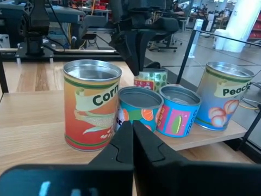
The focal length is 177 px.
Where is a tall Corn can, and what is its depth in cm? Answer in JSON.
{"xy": [91, 103], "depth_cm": 19.4}
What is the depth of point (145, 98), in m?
0.26
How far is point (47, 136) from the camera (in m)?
0.24
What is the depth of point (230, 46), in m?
4.90
